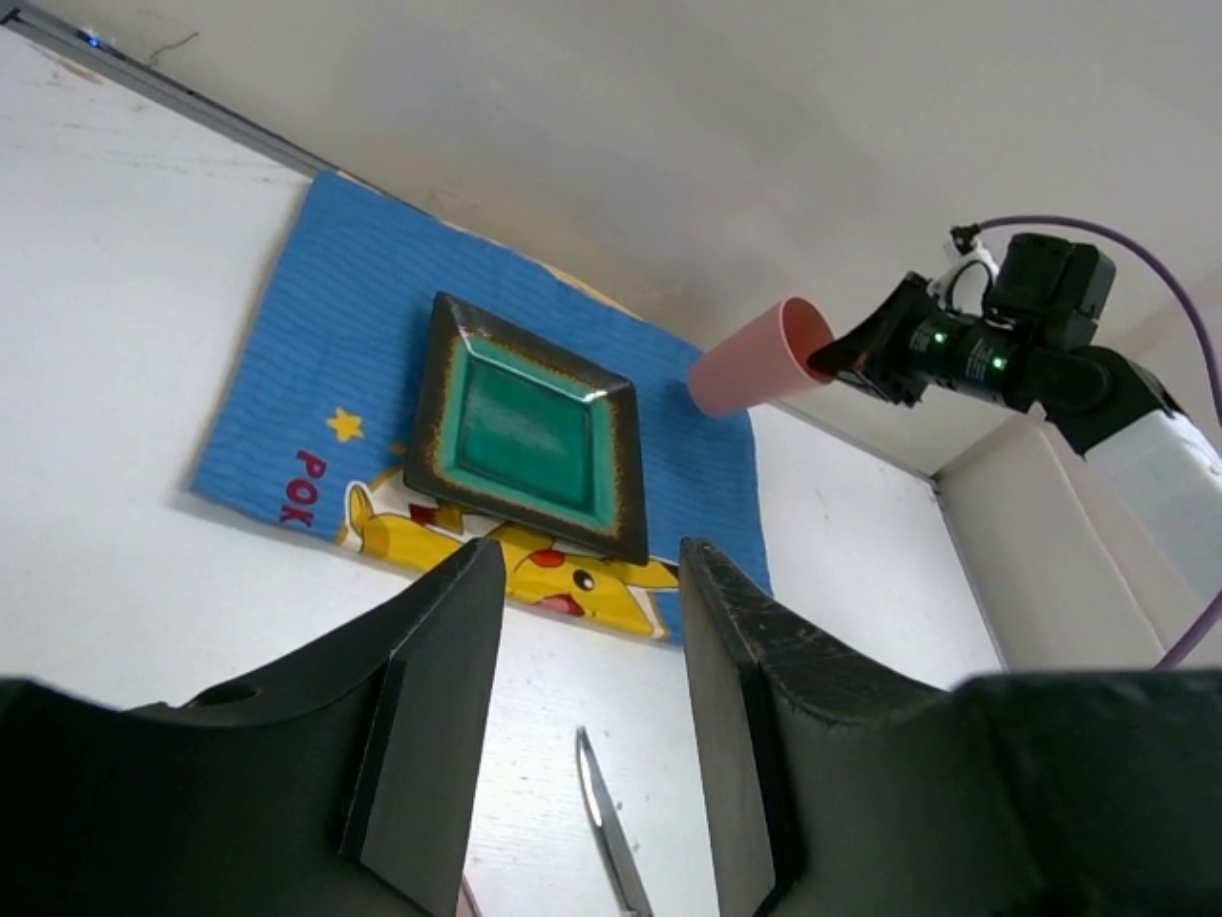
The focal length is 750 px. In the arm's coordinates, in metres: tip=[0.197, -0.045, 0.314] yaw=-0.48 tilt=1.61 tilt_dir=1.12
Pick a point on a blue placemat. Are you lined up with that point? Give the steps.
Blue placemat: pixel (312, 434)
Where the gripper would land if lowered vertically: (237, 882)
Gap right in the image ≈ -0.038 m (measured in the arm's xy plane; from this camera angle, the point appears right of the landing spot)
Gap up in the image ≈ 0.262 m
Image right, in the arm's axes = (cos(yaw), sin(yaw)) = (cos(-0.48), sin(-0.48)) = (0.887, -0.462)
Image up, in the arm's axes = (-sin(yaw), cos(yaw)) = (0.462, 0.887)
Move = gap right × image right + gap up × image up = -0.038 × (0.887, -0.462) + 0.262 × (0.462, 0.887) = (0.087, 0.250) m
Target = tip + move = (0.197, -0.045) + (0.087, 0.250) = (0.284, 0.205) m
Length of the move = √(0.087² + 0.250²) = 0.265 m
Lined up (within 0.02 m)? 0.265 ≥ 0.02, so no
